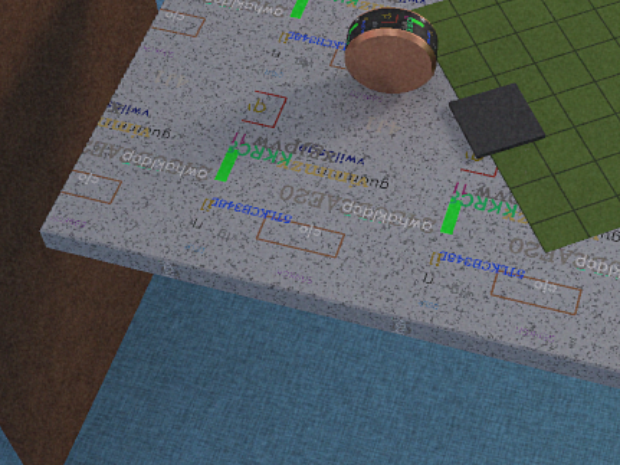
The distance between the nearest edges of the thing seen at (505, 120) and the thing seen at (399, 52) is 2.7 cm.
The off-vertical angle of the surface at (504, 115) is 90 deg.
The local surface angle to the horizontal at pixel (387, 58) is 90 deg.
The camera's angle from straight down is 36 deg.
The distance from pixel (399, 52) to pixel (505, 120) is 11.7 cm.
